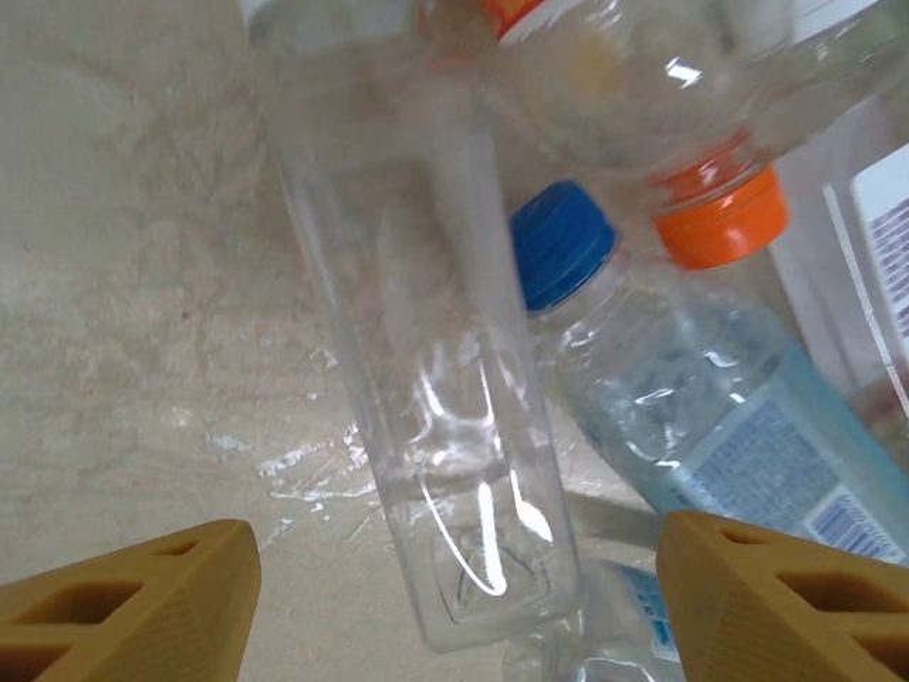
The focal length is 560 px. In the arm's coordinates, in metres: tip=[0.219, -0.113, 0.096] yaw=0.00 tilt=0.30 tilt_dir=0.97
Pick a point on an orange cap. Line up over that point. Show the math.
Orange cap: pixel (725, 220)
Going straight down, the gripper lands at: (407, 392)
Offset right in the image: about 0.072 m
Offset up in the image: about 0.054 m
Image right, in the arm's axes = (cos(yaw), sin(yaw)) = (cos(0.00), sin(0.00)) = (1.000, 0.000)
Image up, in the arm's axes = (-sin(yaw), cos(yaw)) = (0.000, 1.000)
Move = offset right * image right + offset up * image up = 0.072 * (1.000, 0.000) + 0.054 * (0.000, 1.000) = (0.072, 0.054) m
Goal = tip + move = (0.219, -0.113) + (0.072, 0.054) = (0.291, -0.059) m
Distance to move = sqrt(0.072^2 + 0.054^2) = 0.090 m
Lined up before moving (within 0.02 m)? 0.090 >= 0.02, so no
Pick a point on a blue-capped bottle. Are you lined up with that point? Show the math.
Blue-capped bottle: pixel (710, 428)
Going straight down, the gripper lands at: (407, 392)
Offset right in the image: about 0.069 m
Offset up in the image: about 0.004 m
Image right, in the arm's axes = (cos(yaw), sin(yaw)) = (cos(0.00), sin(0.00)) = (1.000, 0.000)
Image up, in the arm's axes = (-sin(yaw), cos(yaw)) = (0.000, 1.000)
Move = offset right * image right + offset up * image up = 0.069 * (1.000, 0.000) + 0.004 * (0.000, 1.000) = (0.069, 0.004) m
Goal = tip + move = (0.219, -0.113) + (0.069, 0.004) = (0.288, -0.109) m
Distance to move = sqrt(0.069^2 + 0.004^2) = 0.069 m
Lined up (within 0.02 m)? 0.069 >= 0.02, so no
